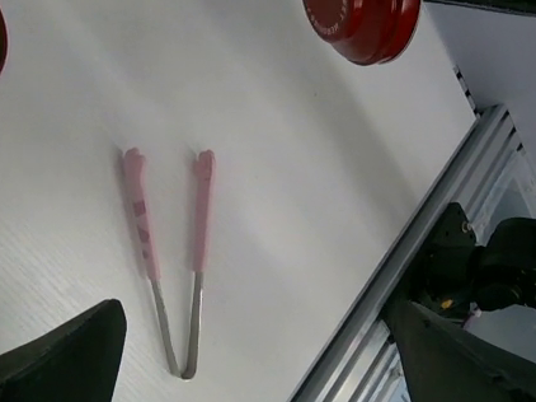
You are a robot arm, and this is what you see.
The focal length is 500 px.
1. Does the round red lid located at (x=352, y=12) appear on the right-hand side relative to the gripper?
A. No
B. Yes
B.
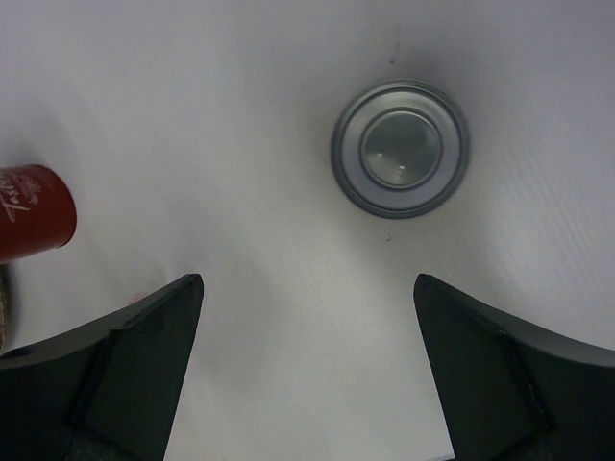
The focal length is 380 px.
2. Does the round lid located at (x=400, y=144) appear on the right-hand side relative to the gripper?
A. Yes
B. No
A.
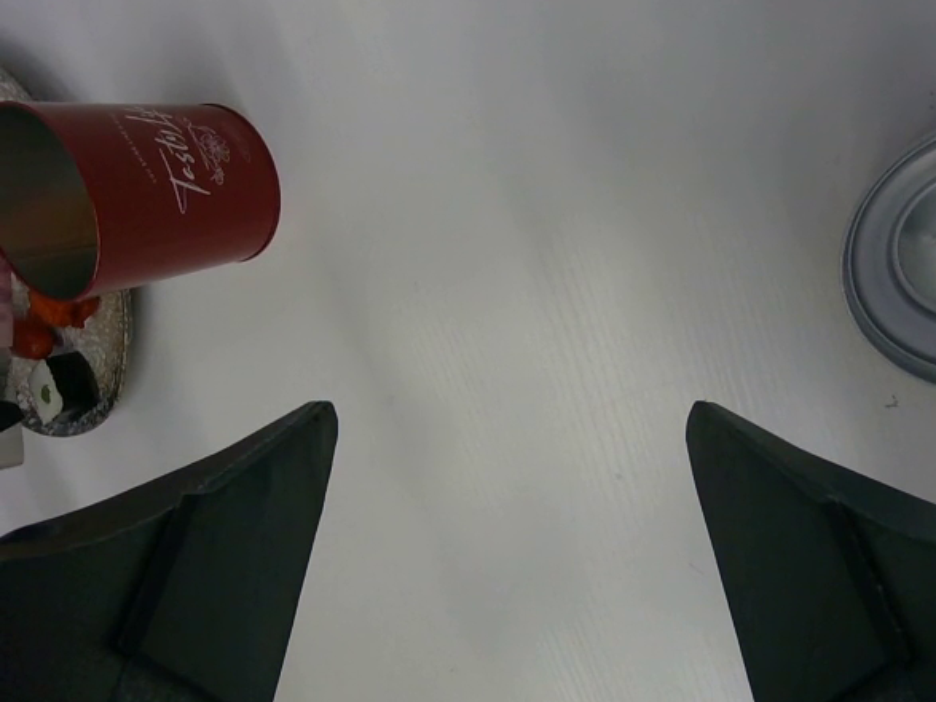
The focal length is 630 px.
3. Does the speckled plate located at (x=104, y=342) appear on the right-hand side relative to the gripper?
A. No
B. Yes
A.
